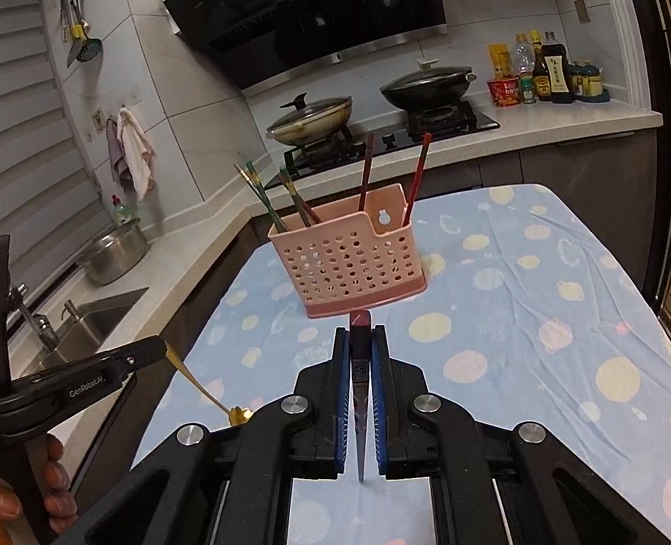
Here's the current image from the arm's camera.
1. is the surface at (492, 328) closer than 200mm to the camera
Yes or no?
No
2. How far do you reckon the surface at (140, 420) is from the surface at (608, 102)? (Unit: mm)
1565mm
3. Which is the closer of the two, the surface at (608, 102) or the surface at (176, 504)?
The surface at (176, 504)
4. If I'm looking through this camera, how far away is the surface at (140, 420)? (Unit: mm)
506mm
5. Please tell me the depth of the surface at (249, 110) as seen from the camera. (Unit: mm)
1374mm
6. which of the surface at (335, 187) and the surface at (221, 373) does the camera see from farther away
The surface at (335, 187)
